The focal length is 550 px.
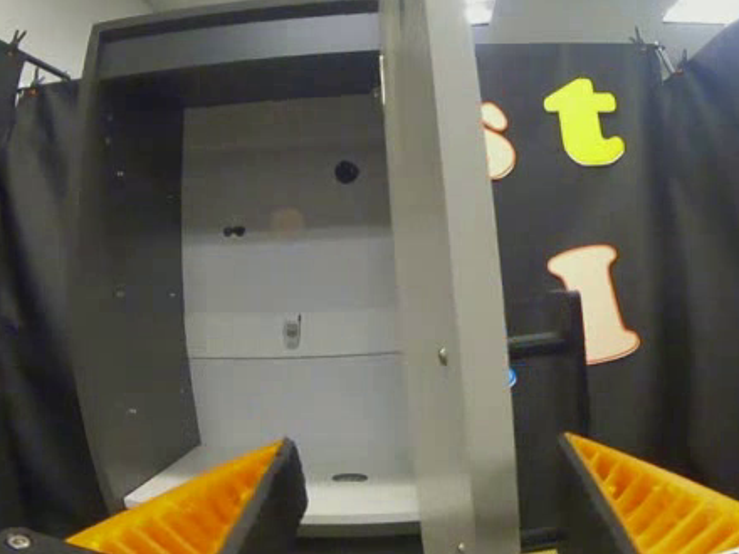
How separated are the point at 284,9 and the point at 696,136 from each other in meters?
1.11

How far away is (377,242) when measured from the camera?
0.80 meters

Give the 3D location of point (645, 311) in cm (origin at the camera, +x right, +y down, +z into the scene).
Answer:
(64.6, 10.9, 118.5)

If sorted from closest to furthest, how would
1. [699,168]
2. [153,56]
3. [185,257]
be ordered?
1. [153,56]
2. [185,257]
3. [699,168]

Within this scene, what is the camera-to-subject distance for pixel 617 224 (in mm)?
1242

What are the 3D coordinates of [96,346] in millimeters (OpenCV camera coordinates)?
(-294, 93, 539)

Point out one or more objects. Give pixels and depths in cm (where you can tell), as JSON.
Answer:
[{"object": "open grey cabinet", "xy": [235, 259], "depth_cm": 80.9}, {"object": "tall flat grey cabinet door", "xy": [447, 259]}]

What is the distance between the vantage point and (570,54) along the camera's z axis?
1367 mm

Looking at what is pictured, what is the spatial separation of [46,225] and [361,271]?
0.85 meters

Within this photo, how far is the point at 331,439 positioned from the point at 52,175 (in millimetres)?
988

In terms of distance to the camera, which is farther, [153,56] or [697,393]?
[697,393]

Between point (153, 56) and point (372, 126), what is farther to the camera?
point (372, 126)

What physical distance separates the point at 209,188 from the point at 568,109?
991 millimetres

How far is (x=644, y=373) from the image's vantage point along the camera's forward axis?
45.54 inches

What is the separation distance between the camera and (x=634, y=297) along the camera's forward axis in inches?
47.12

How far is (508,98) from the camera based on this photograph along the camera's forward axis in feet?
4.43

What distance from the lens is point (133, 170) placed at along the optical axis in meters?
0.66

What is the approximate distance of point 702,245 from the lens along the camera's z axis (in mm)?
1110
